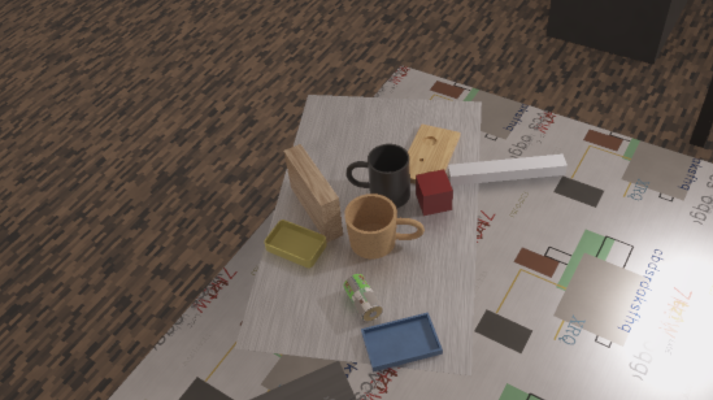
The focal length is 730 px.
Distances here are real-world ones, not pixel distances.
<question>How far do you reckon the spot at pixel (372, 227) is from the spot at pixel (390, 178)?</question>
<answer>approximately 8.5 centimetres</answer>
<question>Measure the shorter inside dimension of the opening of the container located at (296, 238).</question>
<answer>approximately 5.0 centimetres</answer>
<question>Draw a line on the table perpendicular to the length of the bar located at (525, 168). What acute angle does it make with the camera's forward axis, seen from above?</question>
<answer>approximately 4°</answer>
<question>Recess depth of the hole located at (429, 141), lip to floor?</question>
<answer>approximately 0.6 centimetres</answer>
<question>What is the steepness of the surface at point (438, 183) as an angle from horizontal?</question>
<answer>approximately 0°</answer>
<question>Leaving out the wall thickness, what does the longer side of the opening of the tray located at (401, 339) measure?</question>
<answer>approximately 9.1 centimetres</answer>
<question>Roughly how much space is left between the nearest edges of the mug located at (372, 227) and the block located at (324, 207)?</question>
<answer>approximately 0.9 centimetres</answer>
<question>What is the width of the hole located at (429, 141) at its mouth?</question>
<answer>approximately 2.4 centimetres</answer>
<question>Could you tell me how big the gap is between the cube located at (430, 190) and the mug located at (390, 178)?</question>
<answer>approximately 0.8 centimetres</answer>
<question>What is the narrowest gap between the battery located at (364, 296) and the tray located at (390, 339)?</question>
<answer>approximately 1.2 centimetres</answer>
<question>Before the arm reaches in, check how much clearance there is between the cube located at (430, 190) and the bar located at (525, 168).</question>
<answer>approximately 1.3 centimetres</answer>
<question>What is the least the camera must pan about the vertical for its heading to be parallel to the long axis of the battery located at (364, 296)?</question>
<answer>approximately 22°</answer>
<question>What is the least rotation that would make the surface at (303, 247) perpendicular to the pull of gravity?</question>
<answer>approximately 0°</answer>
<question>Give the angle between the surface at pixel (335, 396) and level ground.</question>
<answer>approximately 13°</answer>
